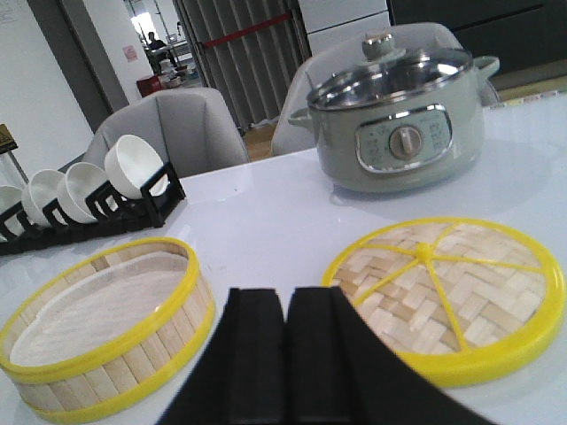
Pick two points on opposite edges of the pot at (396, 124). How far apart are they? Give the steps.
Physical size ≈ 25.8 cm
Edge pixels: (307, 97), (483, 136)
Size in pixels = √((483 − 307)² + (136 − 97)²) = 180 px
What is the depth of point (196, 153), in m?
1.091
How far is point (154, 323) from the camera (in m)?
0.416
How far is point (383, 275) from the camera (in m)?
0.418
